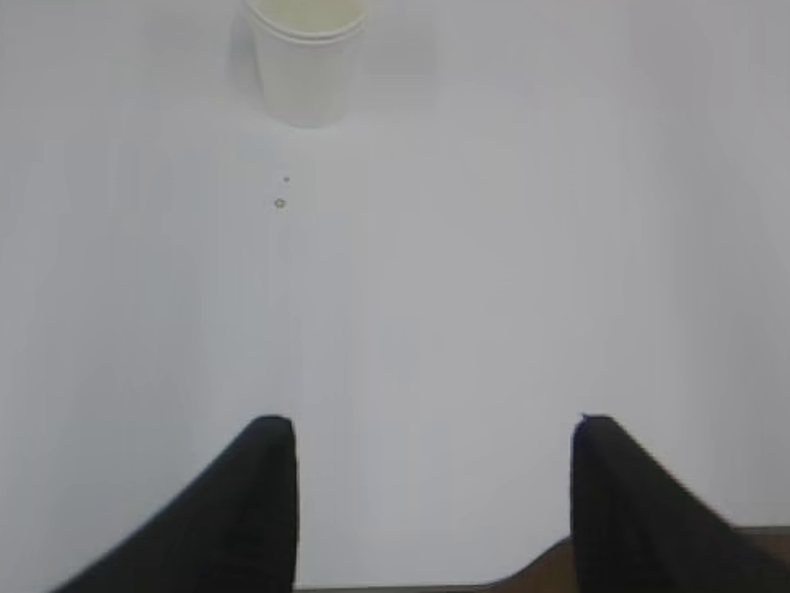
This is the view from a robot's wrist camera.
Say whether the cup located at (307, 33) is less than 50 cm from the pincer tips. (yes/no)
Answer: yes
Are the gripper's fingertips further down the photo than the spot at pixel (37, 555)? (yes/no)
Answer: no
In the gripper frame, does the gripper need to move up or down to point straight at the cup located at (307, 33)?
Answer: up
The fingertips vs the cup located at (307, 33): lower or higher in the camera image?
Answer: lower
